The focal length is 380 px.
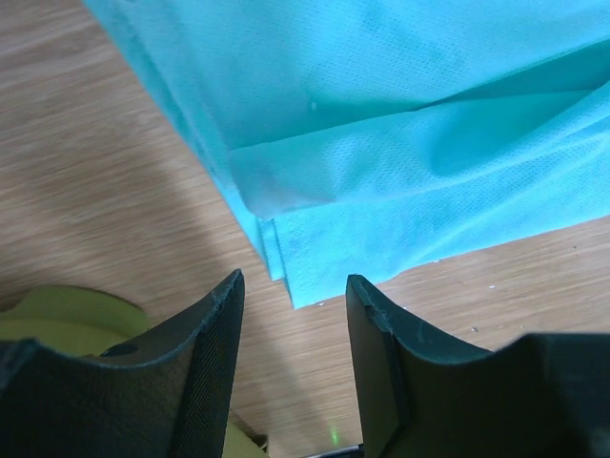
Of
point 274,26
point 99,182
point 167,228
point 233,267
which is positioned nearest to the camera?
point 274,26

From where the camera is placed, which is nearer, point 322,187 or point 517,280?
point 322,187

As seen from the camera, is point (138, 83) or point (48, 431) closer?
point (48, 431)

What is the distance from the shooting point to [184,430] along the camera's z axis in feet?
0.23

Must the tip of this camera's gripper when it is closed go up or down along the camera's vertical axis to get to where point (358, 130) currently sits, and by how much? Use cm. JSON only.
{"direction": "up", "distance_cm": 5.9}

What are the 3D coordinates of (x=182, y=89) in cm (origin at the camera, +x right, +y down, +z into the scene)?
(-4.8, -5.5, 14.5)

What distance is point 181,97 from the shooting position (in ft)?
0.48

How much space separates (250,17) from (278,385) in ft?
0.95

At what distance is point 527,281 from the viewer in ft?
0.88

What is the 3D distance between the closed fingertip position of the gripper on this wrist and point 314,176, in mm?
41

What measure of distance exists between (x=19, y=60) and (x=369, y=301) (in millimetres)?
152

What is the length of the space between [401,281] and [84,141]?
197 mm

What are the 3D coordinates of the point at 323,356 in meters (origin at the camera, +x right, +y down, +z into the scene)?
(0.014, 0.102, 0.305)

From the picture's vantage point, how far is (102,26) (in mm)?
131

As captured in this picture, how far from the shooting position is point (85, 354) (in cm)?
18.8

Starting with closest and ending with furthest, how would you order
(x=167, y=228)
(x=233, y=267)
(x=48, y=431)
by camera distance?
(x=48, y=431) < (x=167, y=228) < (x=233, y=267)

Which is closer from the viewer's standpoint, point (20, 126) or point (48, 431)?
point (48, 431)

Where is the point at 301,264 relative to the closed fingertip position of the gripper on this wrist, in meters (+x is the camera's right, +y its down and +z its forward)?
(0.001, 0.001, 0.063)

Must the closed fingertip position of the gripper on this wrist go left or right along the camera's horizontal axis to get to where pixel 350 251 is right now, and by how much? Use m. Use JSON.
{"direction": "right", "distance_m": 0.028}

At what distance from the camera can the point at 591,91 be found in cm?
16.2

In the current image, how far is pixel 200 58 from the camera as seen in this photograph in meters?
0.14

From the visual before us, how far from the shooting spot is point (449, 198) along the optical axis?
19.2cm

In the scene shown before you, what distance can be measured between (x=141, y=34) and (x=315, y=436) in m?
0.43

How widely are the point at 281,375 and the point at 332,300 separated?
10.5 centimetres

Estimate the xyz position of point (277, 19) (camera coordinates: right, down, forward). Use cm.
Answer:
(-1.0, -7.8, 13.7)

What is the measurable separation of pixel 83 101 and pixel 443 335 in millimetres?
156

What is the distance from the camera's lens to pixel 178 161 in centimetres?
17.2
